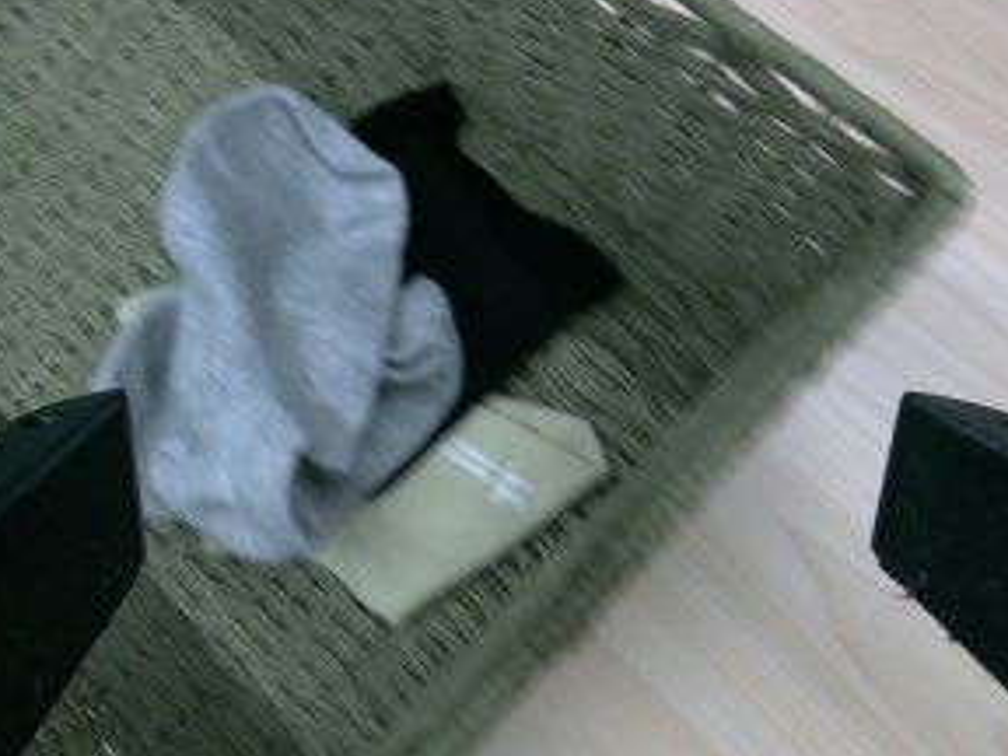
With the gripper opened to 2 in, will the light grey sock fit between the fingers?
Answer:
no
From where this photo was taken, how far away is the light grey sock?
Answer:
about 8.1 in
